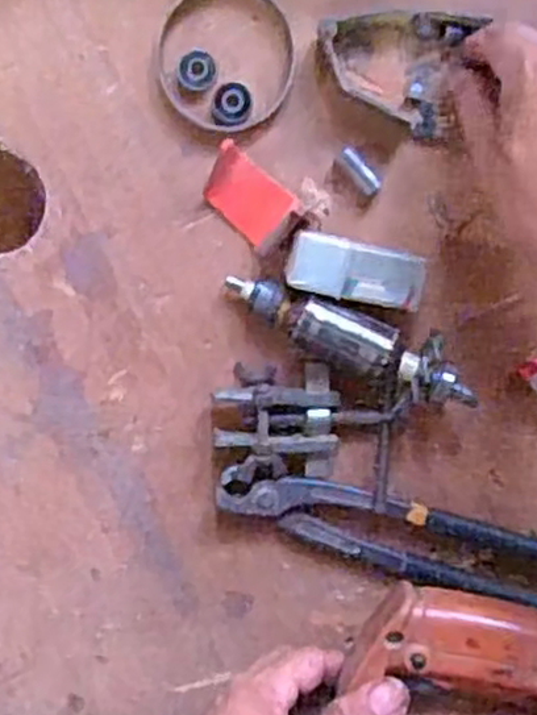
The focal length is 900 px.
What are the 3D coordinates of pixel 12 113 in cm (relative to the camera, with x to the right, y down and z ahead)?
(-14.0, -13.3, 47.6)

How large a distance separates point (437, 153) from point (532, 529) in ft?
0.716

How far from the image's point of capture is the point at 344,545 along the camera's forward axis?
521 mm

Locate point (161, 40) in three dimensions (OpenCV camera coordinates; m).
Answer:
(-0.057, -0.168, 0.467)

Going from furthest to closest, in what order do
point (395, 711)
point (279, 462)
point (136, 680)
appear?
1. point (136, 680)
2. point (279, 462)
3. point (395, 711)

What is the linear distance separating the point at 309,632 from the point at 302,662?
6.4 centimetres

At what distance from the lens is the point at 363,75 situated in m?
0.465

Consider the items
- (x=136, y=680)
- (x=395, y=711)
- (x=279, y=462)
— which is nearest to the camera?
(x=395, y=711)

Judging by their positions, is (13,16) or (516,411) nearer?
(13,16)

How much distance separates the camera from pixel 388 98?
469mm

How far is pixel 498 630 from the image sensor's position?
1.461 ft

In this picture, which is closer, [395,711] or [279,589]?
[395,711]

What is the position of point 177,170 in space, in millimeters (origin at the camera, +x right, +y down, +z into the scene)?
(-50, -102, 482)

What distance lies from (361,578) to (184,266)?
0.206 metres

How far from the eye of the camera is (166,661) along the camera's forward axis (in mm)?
539

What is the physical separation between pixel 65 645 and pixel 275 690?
0.487 feet

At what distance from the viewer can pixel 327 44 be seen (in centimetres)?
45.7

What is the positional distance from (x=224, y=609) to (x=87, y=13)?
0.344 meters

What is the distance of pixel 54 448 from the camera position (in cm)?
51.2

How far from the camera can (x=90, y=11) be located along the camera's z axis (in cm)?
46.5

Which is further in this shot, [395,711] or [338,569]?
[338,569]

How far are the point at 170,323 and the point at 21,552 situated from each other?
0.162 m

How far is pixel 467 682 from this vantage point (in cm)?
44.8
